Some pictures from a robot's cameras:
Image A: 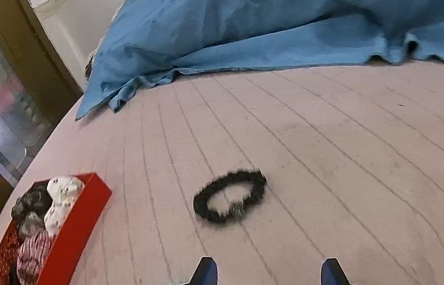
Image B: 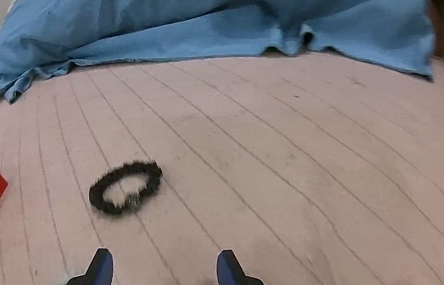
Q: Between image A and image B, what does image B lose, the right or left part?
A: left
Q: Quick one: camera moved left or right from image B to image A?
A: left
